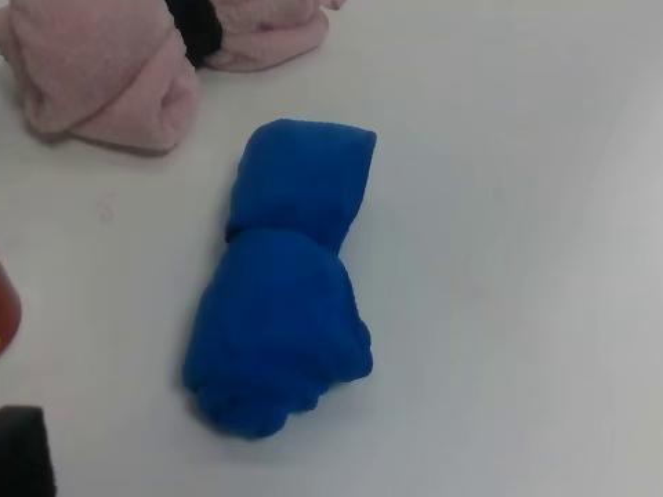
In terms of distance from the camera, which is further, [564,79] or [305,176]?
[564,79]

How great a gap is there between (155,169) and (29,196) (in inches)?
2.70

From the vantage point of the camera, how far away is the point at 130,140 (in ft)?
1.563

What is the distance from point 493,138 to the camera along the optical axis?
498 millimetres

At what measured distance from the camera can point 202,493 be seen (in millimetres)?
374

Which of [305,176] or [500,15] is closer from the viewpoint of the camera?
[305,176]

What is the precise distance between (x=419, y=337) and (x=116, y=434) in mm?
150

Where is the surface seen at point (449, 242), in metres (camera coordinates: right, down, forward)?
(0.064, -0.003, 0.453)

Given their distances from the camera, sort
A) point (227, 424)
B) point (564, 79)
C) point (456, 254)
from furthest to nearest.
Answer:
1. point (564, 79)
2. point (456, 254)
3. point (227, 424)

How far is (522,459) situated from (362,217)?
15.7cm

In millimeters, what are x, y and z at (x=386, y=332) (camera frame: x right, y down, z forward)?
(27, 42, 420)

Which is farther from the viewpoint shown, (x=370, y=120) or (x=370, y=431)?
(x=370, y=120)

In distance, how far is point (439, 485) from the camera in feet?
1.224

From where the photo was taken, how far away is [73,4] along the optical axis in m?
0.437

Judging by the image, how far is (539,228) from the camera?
18.01 inches

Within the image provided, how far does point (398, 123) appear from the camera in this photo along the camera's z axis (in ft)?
1.659

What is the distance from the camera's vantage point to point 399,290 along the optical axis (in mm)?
435

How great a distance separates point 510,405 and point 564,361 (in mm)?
38

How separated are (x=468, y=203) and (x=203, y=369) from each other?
0.599 ft

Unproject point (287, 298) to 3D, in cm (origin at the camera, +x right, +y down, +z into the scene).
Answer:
(-1.9, 2.2, 37.3)

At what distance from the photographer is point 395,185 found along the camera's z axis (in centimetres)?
47.7

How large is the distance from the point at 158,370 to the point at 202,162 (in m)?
0.134

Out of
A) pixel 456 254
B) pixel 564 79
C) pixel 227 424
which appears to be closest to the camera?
pixel 227 424
